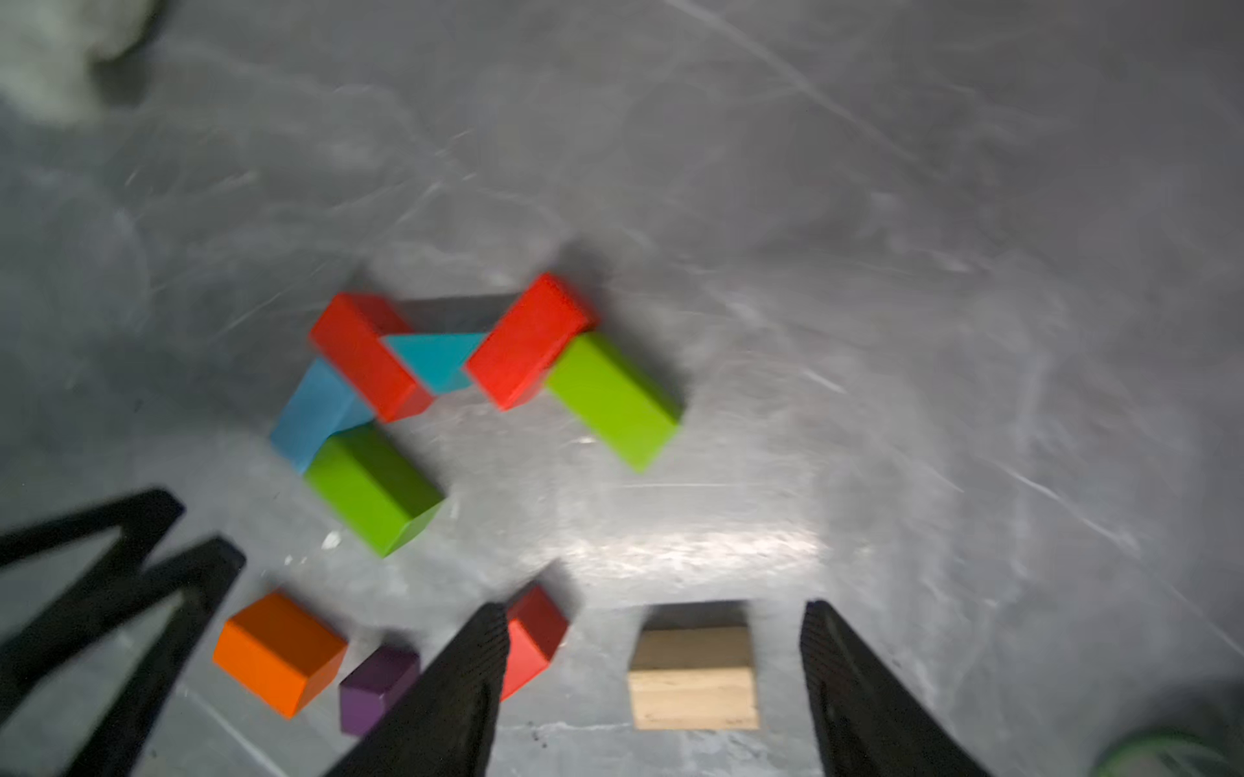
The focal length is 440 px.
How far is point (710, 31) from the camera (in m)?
0.204
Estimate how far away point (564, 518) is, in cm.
24.4
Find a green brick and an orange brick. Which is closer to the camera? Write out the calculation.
Green brick: at (365, 478), depth ≈ 23.2 cm
Orange brick: at (278, 651), depth ≈ 25.5 cm
Depths: 23.2 < 25.5
Closer to the camera: green brick
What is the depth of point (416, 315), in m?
0.247
